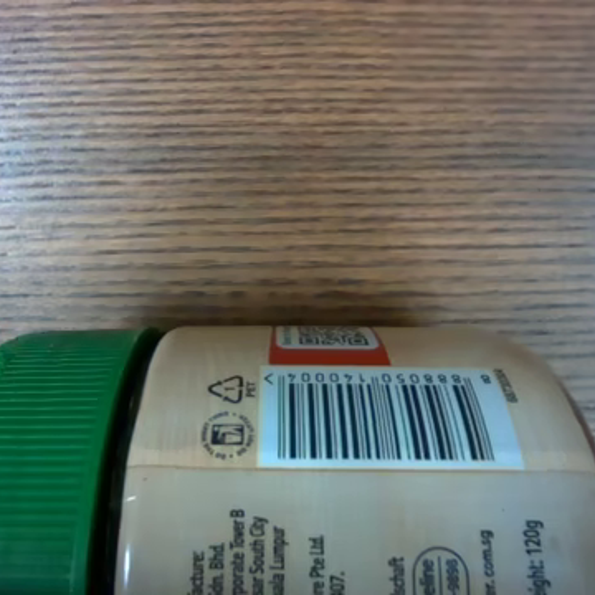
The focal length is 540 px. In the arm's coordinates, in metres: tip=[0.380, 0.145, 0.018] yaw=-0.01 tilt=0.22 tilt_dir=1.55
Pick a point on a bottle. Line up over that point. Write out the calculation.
Bottle: pixel (299, 471)
Where the gripper would land: (276, 424)
Offset right in the picture ≈ 0.003 m
Offset up in the picture ≈ 0.023 m, ignoring height (the point only appears below the landing spot because of the viewpoint)
Picture right, in the arm's axes = (cos(yaw), sin(yaw)) = (cos(-0.01), sin(-0.01)) = (1.000, -0.010)
Picture up, in the arm's axes = (-sin(yaw), cos(yaw)) = (0.010, 1.000)
Move = offset right × picture right + offset up × picture up = 0.003 × (1.000, -0.010) + 0.023 × (0.010, 1.000) = (0.003, 0.023) m
New position = tip + move = (0.380, 0.145) + (0.003, 0.023) = (0.383, 0.168) m
Distance to move = √(0.003² + 0.023²) = 0.023 m
Already lined up (within 0.02 m)? 0.023 ≥ 0.02, so no
